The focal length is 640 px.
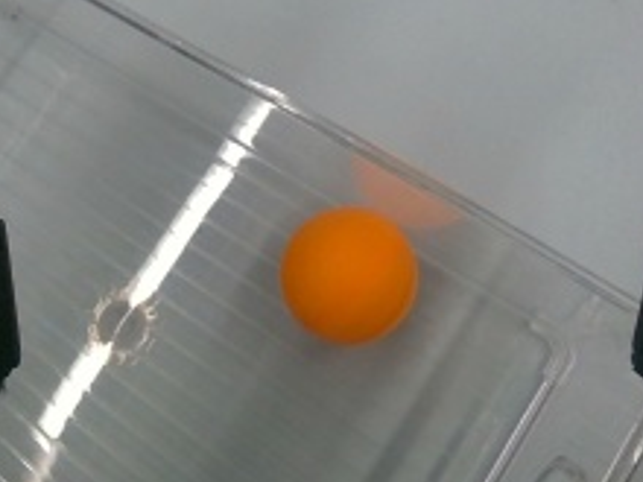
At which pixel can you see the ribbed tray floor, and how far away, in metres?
(89, 290), 0.225 metres

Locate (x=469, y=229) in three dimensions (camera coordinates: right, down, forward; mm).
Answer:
(48, -4, 216)

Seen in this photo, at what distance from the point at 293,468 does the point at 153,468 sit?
48 mm

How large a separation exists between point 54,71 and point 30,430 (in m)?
0.14

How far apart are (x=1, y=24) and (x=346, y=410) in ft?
0.67

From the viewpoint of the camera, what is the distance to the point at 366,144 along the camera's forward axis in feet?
0.73

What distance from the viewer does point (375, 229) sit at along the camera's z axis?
0.600 ft

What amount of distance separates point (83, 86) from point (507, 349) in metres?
0.18

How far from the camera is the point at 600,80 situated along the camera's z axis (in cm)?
21.8

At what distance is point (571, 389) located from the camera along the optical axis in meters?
0.21

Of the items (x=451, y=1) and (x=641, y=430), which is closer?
(x=641, y=430)

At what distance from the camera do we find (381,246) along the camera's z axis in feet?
0.59

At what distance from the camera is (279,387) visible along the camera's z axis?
214mm

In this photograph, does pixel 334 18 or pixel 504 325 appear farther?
pixel 334 18

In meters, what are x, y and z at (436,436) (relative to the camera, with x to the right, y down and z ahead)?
(0.036, 0.061, 0.208)

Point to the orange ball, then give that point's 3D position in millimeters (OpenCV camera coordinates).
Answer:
(349, 276), at (7, 10, 179)

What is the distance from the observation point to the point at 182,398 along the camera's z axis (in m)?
0.22

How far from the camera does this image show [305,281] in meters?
0.18
